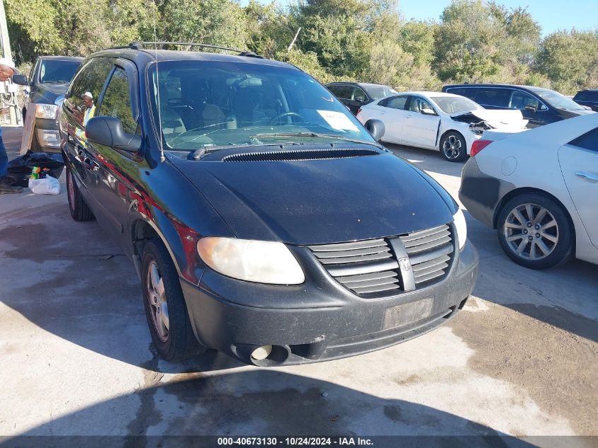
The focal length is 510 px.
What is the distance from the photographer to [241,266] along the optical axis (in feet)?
7.86

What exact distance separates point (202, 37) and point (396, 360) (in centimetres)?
2178

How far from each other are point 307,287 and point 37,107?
23.2ft

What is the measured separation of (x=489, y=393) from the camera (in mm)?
2899

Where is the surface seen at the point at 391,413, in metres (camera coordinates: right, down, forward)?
(0.49, 1.00, 2.69)

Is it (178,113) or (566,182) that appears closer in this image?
(178,113)

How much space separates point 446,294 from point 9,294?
10.5 feet

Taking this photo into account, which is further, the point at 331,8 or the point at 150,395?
the point at 331,8

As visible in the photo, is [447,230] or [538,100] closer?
[447,230]

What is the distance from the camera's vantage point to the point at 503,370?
10.3 ft

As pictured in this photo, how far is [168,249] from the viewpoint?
2.71 metres

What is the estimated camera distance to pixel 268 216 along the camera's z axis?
8.31ft

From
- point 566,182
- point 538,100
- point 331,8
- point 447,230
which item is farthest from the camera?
point 331,8

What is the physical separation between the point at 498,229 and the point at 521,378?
2.19 m

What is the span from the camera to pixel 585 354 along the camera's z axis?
3390mm

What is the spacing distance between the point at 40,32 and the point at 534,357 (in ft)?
68.5

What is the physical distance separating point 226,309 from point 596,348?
2.65 m

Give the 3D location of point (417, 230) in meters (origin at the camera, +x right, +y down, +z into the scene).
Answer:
(0.63, 0.03, 2.70)

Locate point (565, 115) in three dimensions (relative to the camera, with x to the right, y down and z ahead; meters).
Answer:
(6.07, -2.48, 11.57)

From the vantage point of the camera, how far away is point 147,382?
285 centimetres

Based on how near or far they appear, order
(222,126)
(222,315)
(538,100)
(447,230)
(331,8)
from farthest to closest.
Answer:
(331,8) → (538,100) → (222,126) → (447,230) → (222,315)

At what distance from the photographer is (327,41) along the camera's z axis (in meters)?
30.2

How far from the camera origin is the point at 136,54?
12.6 feet
